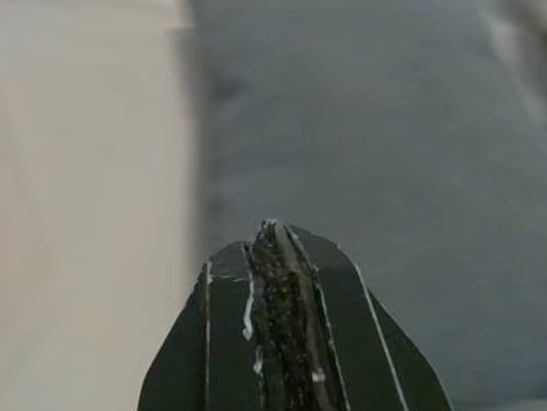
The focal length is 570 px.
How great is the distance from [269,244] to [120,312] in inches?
14.85

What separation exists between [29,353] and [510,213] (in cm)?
35.3

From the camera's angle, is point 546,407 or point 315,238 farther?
point 546,407

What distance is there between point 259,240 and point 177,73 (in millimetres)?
515

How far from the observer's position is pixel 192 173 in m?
0.512

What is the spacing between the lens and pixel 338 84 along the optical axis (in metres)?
0.402

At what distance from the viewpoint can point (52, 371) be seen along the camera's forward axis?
1.364ft

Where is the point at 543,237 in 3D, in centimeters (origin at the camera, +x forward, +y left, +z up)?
(34.4, -15.4, -1.8)

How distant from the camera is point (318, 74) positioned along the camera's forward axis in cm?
41.0

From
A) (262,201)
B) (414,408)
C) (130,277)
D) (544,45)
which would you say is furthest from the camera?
(544,45)

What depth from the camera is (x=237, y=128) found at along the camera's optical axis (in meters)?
0.418

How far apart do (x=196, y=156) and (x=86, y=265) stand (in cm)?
14.1

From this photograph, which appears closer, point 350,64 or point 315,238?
point 315,238

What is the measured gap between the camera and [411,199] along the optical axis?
13.84 inches

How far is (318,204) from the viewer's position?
360 millimetres

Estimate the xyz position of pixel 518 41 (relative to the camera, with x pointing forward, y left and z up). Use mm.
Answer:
(602, -247, 168)

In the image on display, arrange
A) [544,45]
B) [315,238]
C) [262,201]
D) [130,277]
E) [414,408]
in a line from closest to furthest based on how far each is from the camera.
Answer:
[414,408]
[315,238]
[262,201]
[130,277]
[544,45]

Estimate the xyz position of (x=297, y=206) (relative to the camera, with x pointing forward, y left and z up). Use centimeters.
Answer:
(36.3, -1.4, -0.1)

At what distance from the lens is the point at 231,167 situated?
0.405 m

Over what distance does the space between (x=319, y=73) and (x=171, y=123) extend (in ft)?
0.615

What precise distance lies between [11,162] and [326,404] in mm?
527

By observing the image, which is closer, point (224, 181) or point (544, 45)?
point (224, 181)

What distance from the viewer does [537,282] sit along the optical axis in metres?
0.334
